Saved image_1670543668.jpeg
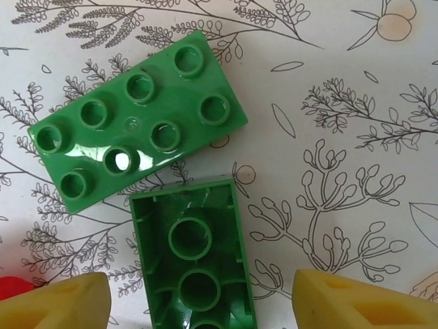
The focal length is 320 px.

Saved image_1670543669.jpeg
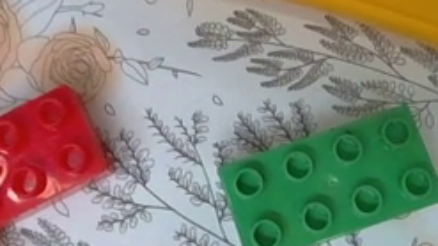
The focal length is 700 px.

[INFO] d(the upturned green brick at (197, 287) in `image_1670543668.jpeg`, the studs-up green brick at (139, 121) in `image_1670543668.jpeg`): 0.06 metres
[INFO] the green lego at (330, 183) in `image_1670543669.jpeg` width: 0.03 metres
